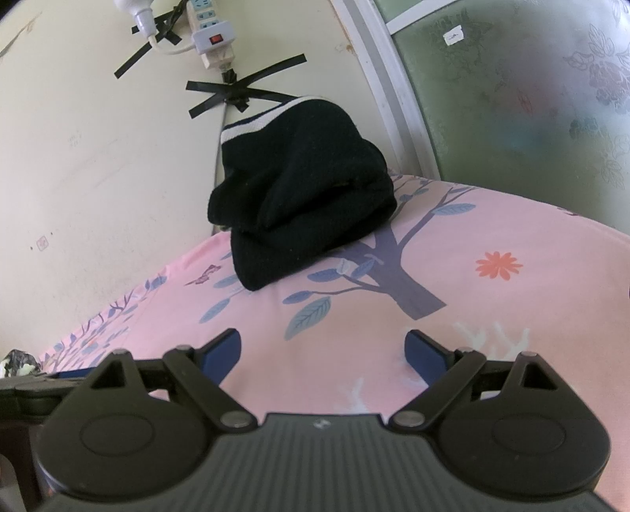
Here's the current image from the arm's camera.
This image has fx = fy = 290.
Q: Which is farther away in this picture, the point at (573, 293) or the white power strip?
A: the white power strip
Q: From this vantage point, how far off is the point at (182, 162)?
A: 0.488 m
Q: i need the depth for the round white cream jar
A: This image doesn't seem to have a round white cream jar in it.
